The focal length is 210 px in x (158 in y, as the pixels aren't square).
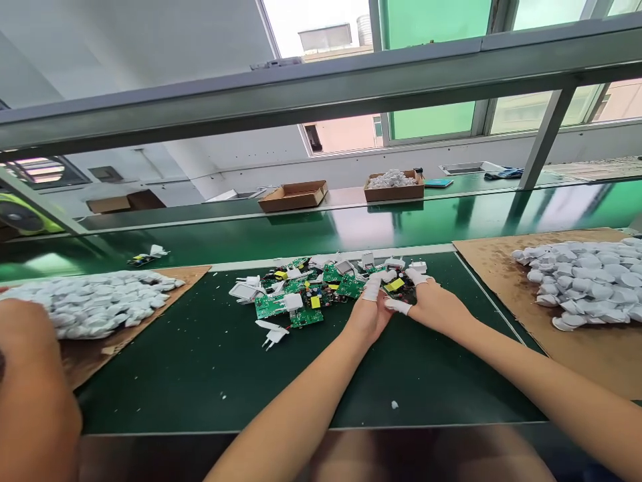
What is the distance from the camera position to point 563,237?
1.247 feet

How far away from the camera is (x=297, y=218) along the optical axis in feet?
3.487

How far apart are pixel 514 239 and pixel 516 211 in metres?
0.525

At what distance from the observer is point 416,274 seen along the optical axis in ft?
0.954

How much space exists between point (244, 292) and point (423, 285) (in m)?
0.310

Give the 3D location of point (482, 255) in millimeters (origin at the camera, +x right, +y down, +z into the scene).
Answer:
(353, 43, 399)

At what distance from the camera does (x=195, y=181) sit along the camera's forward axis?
8.126ft

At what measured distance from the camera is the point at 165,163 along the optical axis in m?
2.197

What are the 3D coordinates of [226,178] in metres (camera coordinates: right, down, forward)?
(-1.112, -1.018, 2.895)

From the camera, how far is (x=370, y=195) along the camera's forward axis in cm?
86.2

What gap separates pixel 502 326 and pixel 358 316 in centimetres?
21.9

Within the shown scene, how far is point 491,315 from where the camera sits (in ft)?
0.907

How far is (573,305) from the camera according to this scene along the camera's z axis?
208 millimetres

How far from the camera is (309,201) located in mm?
960

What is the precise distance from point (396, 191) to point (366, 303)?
686 mm

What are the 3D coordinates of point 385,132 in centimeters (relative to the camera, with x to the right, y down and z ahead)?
(60.3, -134.2, 187.8)

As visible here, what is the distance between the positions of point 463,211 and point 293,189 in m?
2.478

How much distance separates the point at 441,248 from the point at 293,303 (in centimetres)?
35.6
